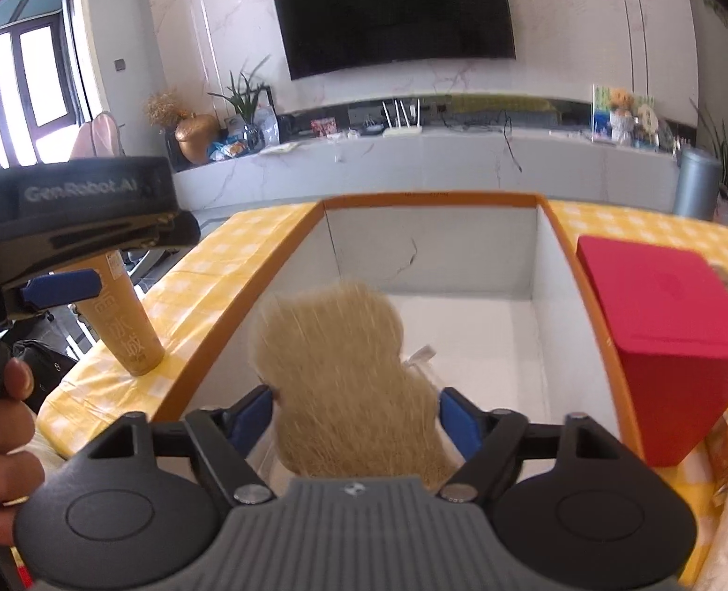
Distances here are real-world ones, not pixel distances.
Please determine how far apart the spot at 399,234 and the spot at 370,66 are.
Approximately 5.3 ft
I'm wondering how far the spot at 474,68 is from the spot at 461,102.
Approximately 0.7 ft
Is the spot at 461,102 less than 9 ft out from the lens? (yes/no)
Yes
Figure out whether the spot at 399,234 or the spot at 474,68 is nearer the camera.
The spot at 399,234
